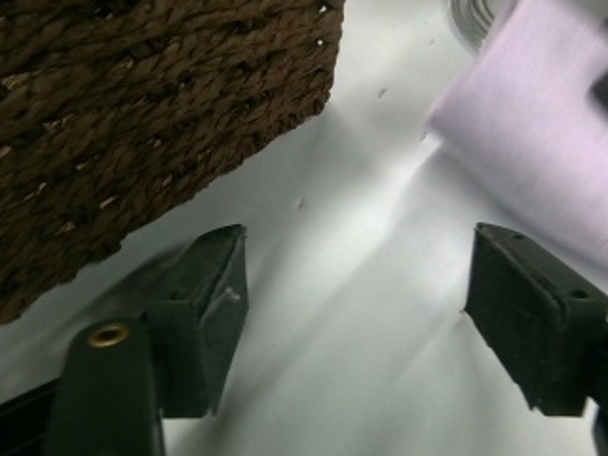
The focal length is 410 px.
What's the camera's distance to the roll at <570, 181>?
106 millimeters.
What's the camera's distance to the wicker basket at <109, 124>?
87 millimeters.
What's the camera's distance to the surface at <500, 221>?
127 millimeters.
